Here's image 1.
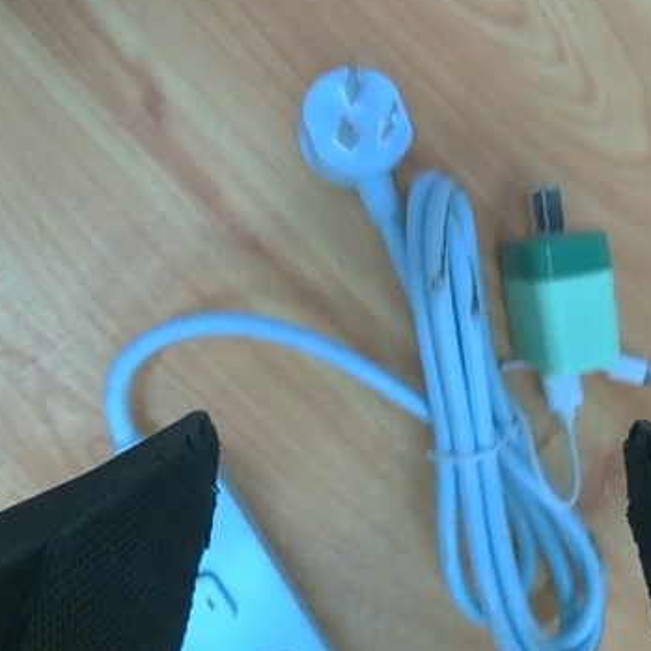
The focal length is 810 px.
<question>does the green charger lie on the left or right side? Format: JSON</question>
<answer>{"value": "right"}</answer>
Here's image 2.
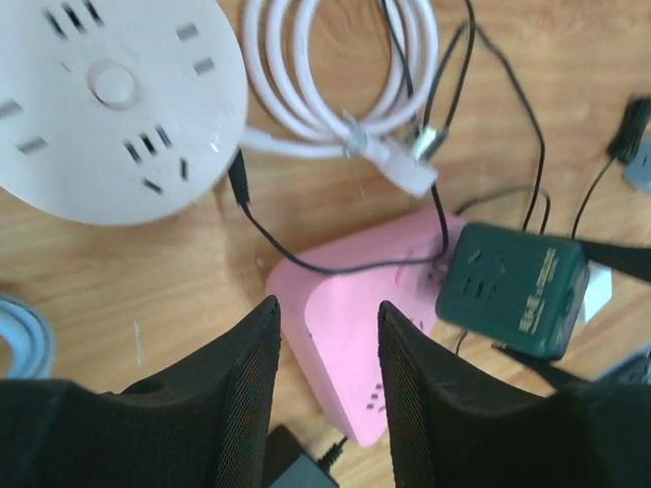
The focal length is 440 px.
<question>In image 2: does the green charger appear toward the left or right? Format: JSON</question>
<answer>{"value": "right"}</answer>
